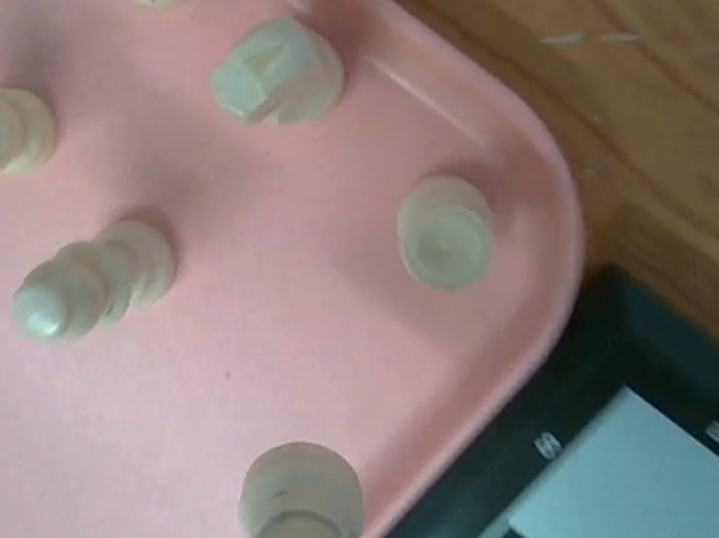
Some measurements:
| the point at 134,535 depth estimate (meters) | 0.17 |
| the point at 247,487 depth estimate (meters) | 0.11 |
| the point at 249,338 depth estimate (meters) | 0.15 |
